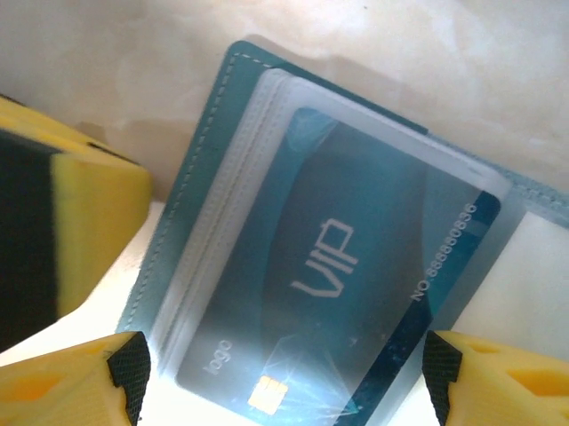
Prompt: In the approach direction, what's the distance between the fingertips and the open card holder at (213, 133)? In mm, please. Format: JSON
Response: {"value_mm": 27}

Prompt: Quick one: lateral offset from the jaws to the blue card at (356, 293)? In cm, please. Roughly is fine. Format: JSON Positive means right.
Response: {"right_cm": 2}

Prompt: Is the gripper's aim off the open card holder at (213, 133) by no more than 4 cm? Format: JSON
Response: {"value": false}

